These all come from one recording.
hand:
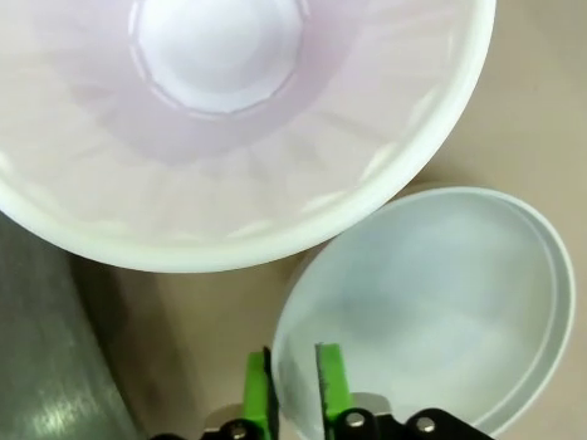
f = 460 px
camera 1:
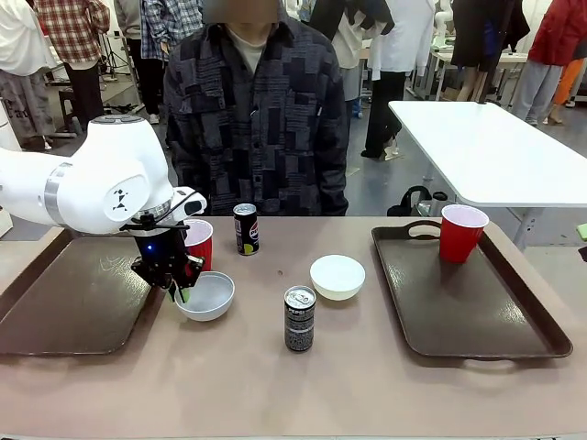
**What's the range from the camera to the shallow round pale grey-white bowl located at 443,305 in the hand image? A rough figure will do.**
7 inches.

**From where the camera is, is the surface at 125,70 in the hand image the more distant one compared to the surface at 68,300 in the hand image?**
Nope.

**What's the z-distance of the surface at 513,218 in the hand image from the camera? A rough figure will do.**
6 inches.

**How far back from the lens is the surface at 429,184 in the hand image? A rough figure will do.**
7 inches.

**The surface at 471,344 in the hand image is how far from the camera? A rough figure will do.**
7 inches.

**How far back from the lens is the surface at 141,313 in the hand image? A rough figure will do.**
7 inches.

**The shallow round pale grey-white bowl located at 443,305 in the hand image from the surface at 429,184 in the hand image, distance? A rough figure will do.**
2 inches.

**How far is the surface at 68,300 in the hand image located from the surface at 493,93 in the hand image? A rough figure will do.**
8 inches.

